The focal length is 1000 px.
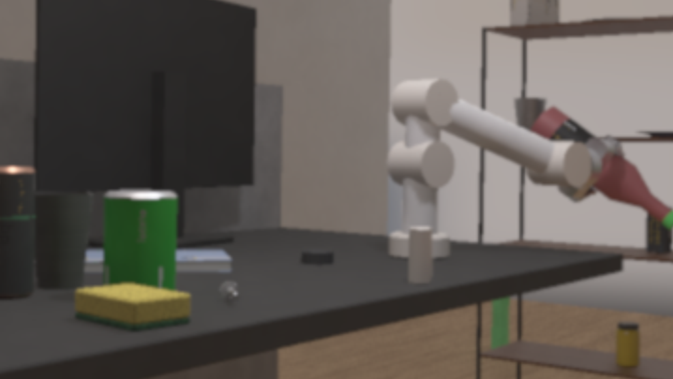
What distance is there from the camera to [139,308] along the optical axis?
854 millimetres

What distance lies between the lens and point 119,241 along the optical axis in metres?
1.016

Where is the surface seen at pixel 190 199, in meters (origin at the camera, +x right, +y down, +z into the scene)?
(-0.271, 0.018, 1.854)

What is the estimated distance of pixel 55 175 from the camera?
143.5 centimetres

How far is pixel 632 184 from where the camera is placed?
1723 mm

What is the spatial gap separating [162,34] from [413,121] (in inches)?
17.90

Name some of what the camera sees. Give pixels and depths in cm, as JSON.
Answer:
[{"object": "bottle", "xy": [615, 169], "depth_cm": 173.1}, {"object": "monitor", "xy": [141, 89], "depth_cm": 158.9}, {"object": "can", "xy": [139, 239], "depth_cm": 101.4}]

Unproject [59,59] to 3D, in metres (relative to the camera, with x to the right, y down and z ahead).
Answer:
(-0.397, -0.187, 1.432)

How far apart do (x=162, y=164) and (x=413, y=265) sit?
572 mm

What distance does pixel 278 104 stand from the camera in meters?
2.037

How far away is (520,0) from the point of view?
8.724 feet

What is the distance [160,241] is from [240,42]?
859mm

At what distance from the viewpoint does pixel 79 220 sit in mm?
1100

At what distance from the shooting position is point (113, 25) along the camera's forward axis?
5.010 ft
